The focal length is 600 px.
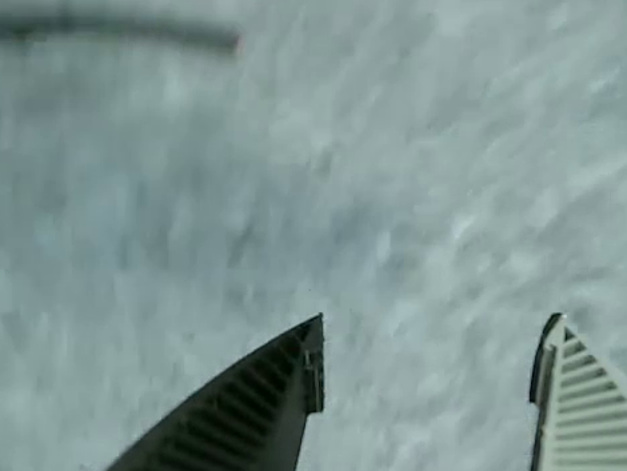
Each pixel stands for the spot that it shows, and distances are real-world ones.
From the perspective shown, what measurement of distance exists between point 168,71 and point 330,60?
44 millimetres

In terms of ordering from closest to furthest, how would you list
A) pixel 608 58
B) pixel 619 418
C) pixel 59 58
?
pixel 619 418 → pixel 608 58 → pixel 59 58

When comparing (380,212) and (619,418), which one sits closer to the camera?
(619,418)

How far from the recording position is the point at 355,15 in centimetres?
15.5

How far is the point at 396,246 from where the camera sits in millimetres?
161

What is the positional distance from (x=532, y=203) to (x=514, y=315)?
30mm

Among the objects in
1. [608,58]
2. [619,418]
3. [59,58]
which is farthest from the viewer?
[59,58]

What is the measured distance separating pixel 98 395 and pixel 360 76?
0.397 feet

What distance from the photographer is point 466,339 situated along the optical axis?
0.16 metres

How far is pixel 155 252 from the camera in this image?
175 millimetres

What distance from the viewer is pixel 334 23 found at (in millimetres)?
156

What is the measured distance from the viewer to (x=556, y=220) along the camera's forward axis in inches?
5.95

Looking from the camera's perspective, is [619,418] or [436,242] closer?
[619,418]

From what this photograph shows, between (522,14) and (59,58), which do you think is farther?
(59,58)

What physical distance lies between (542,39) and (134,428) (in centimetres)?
15.8

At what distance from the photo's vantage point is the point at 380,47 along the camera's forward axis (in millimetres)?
155

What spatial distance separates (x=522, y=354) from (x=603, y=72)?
0.244ft

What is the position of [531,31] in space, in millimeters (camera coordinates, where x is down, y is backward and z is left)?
(-50, -147, -54)

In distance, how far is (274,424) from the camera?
10.2 centimetres

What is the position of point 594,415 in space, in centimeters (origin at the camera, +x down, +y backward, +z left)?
(2.8, -9.1, -4.4)

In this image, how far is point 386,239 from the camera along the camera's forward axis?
0.528 feet

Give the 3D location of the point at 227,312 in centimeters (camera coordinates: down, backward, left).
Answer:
(2.2, -17.3, 2.4)

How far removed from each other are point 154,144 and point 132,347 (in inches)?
2.34
